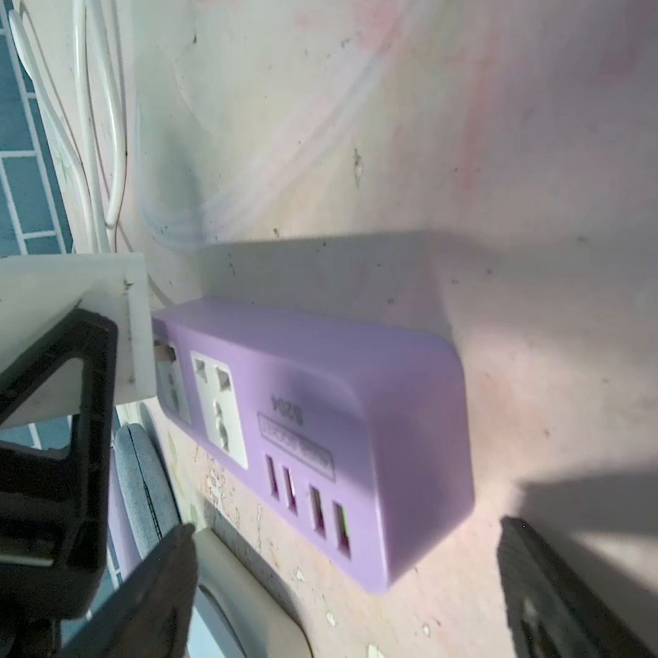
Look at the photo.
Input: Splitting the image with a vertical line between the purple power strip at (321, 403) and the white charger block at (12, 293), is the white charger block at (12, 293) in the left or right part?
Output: left
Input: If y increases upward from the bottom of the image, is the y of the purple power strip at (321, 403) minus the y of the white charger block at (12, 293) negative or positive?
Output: negative
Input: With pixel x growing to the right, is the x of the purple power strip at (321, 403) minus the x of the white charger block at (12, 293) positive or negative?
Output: positive
